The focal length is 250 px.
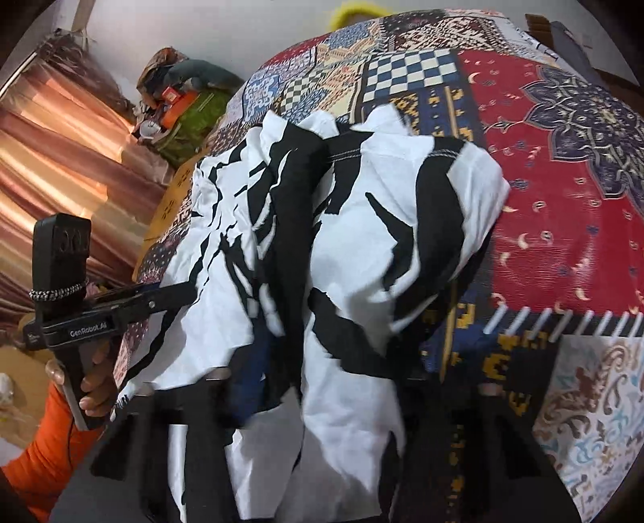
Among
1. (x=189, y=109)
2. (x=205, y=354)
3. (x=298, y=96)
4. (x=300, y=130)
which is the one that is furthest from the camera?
(x=189, y=109)

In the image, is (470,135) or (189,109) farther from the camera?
(189,109)

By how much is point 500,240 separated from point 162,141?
6.083 ft

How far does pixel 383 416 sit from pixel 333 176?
0.106 metres

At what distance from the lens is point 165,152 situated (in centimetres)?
143.9

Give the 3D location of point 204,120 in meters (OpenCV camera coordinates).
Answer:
(-0.677, -0.901, 1.218)

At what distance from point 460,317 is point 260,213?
0.106m

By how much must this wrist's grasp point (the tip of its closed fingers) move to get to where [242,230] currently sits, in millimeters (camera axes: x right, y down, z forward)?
(-41, -57, 2)

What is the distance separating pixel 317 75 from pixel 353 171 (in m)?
0.397

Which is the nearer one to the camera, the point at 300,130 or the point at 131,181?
the point at 300,130

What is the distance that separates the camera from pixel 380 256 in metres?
0.092

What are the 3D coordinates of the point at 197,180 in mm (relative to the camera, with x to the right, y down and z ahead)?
(-110, -82, 205)

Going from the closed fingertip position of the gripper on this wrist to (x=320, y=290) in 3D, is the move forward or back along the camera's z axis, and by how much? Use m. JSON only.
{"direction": "back", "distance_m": 0.022}

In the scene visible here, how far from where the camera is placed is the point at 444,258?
0.258 ft

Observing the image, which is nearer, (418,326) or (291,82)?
(418,326)

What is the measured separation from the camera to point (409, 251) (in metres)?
0.085

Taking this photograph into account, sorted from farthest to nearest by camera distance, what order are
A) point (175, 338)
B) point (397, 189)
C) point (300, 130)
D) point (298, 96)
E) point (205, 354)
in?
1. point (298, 96)
2. point (175, 338)
3. point (205, 354)
4. point (300, 130)
5. point (397, 189)

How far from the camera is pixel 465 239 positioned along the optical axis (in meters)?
0.075

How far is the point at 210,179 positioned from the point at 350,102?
13.8 cm

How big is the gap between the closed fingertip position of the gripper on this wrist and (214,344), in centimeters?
6.9

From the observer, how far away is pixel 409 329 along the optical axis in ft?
0.346

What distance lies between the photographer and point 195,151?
1399 mm

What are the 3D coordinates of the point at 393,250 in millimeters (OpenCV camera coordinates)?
(29, -6, 89)

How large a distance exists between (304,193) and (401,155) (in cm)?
4.8

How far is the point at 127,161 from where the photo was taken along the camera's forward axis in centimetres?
132.3

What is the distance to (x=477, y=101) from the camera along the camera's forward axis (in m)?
0.103

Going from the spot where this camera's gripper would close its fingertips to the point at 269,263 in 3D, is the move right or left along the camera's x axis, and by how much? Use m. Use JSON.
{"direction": "left", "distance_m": 0.022}
